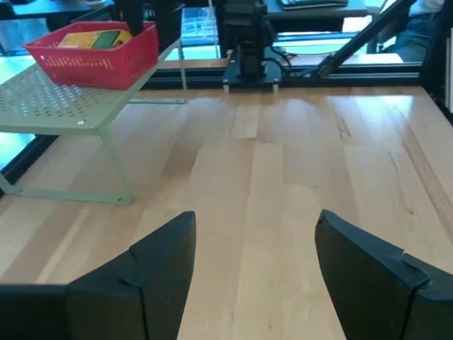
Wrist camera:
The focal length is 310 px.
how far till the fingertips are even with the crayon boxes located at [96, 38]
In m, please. about 0.341 m
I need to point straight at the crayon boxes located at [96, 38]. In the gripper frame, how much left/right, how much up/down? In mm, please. 183 mm left; 86 mm up
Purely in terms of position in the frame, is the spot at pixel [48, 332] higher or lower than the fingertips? lower
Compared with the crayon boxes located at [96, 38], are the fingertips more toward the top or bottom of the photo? bottom
